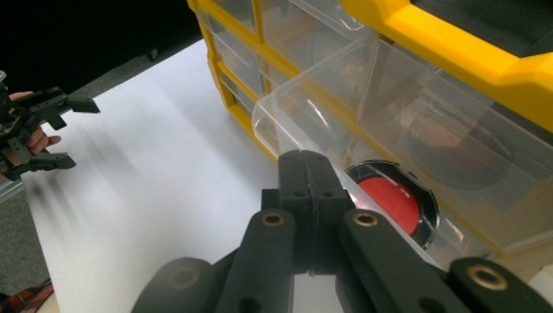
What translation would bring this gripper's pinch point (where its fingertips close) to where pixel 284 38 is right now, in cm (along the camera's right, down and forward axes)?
(-0.2, -10.1, 11.5)

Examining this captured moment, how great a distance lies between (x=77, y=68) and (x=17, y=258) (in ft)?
2.937

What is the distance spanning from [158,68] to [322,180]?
590 mm

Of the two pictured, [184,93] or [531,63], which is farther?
[184,93]

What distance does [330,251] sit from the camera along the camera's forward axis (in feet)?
0.271

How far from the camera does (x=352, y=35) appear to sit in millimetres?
149

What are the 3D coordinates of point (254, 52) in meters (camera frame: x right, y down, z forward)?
(-0.020, -0.100, 0.275)

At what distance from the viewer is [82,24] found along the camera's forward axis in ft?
4.191

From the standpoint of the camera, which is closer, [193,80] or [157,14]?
[193,80]

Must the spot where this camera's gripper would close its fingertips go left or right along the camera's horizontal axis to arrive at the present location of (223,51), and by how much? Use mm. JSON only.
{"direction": "left", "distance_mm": 77}

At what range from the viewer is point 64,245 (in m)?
0.406

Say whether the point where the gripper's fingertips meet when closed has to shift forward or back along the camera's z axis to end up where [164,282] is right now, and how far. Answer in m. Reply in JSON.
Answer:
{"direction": "back", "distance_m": 0.060}

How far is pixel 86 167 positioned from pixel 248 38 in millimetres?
377

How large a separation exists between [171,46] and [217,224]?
5.026 ft

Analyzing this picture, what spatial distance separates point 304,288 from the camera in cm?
35.0

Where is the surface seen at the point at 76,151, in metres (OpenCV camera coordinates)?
(-0.348, -0.007, 0.490)

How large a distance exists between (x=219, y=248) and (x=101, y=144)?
0.295 metres

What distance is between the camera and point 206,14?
1.060 ft

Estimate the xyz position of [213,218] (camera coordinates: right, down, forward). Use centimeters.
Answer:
(-9.0, 9.0, 40.8)

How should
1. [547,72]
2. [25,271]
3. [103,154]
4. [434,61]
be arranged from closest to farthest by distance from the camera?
1. [547,72]
2. [434,61]
3. [103,154]
4. [25,271]

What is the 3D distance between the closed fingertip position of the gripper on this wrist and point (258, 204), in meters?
0.309

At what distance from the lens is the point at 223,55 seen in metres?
0.376

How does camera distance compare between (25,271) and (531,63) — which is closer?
(531,63)

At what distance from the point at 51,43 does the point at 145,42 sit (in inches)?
16.39

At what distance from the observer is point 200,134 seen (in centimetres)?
48.8

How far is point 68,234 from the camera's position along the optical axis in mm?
415

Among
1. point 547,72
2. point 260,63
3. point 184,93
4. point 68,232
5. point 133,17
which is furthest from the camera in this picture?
point 133,17
